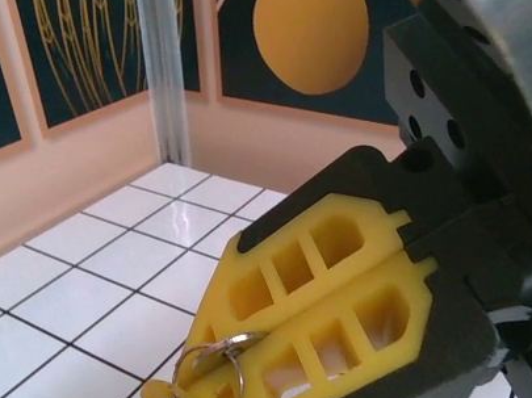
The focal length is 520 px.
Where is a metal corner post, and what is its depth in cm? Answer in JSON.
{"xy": [167, 47], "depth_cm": 82.7}
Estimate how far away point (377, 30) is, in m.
0.67
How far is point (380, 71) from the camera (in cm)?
69.6
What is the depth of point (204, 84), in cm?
84.9
